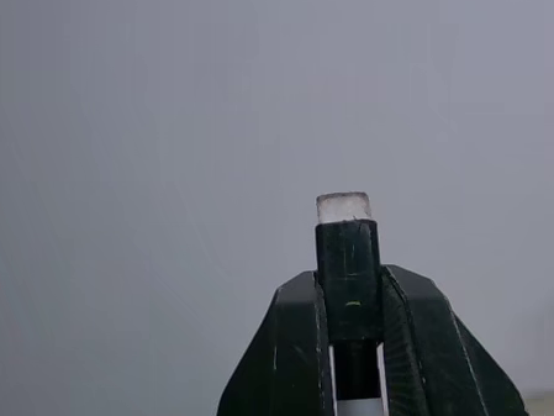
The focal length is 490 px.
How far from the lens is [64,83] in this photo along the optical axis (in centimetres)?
81.3

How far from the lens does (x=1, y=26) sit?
0.840m

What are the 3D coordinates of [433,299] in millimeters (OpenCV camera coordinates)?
(26, 15, 80)

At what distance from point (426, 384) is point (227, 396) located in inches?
1.05

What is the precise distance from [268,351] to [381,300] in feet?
0.103

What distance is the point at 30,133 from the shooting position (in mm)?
821

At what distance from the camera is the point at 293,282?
0.316 feet

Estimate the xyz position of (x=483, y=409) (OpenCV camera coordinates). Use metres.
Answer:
(0.026, 0.026, 0.059)

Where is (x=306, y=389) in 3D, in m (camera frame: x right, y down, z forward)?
(0.004, 0.024, 0.064)

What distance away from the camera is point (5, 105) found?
2.731 ft

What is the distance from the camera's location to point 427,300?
0.260 ft

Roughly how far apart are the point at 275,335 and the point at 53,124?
835mm

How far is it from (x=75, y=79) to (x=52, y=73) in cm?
4.3

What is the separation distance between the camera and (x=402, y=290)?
8.4 centimetres

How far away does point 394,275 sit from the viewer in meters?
0.091

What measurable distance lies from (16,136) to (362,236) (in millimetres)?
859

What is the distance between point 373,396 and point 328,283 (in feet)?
0.080

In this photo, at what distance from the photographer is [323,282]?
0.095m
